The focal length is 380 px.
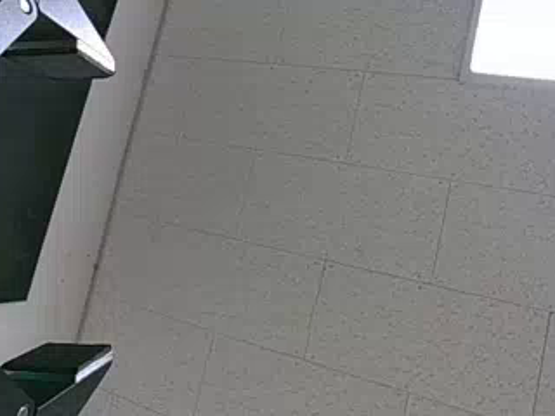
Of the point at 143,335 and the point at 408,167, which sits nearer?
the point at 408,167

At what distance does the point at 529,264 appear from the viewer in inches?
37.35

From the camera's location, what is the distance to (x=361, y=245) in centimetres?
108.5

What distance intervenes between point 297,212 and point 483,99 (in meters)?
0.626

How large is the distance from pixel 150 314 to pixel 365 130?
3.012 ft

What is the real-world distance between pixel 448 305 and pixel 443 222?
228mm

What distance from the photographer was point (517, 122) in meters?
1.003

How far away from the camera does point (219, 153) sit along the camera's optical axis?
1266 millimetres

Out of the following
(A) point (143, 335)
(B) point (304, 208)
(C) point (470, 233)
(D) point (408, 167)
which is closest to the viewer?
(C) point (470, 233)

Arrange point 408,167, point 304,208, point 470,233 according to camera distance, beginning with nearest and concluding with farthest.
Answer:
point 470,233 < point 408,167 < point 304,208

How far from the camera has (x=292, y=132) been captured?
1199 mm

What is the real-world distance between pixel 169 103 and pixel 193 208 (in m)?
0.402

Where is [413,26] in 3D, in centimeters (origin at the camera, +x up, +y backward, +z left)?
(55.6, -112.8, -41.7)

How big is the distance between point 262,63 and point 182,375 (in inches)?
41.51

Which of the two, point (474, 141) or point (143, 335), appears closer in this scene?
point (474, 141)

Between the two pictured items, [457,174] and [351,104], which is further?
[351,104]

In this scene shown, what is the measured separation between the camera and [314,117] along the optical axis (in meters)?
1.184

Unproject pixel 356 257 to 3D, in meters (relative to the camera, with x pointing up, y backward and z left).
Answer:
(-0.144, -1.085, -0.231)

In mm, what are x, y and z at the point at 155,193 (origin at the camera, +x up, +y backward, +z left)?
(51, -1319, 423)

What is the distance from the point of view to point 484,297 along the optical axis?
3.184 ft

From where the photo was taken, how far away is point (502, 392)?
3.045 ft

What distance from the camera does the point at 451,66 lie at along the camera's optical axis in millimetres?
1078

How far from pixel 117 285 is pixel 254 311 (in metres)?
0.511
